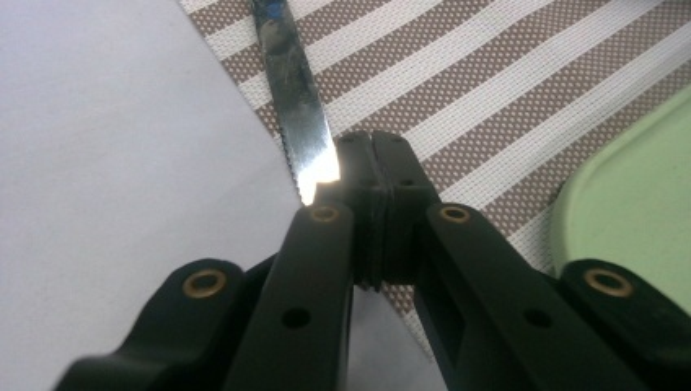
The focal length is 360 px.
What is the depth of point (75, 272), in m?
0.102
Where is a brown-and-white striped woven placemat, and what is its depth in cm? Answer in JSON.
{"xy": [509, 82], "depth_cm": 12.0}
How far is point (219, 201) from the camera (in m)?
0.108
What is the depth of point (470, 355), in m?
0.060
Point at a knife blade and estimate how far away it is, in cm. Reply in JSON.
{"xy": [305, 134], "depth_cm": 11.1}
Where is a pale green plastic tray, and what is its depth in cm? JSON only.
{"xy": [623, 207], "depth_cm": 10.7}
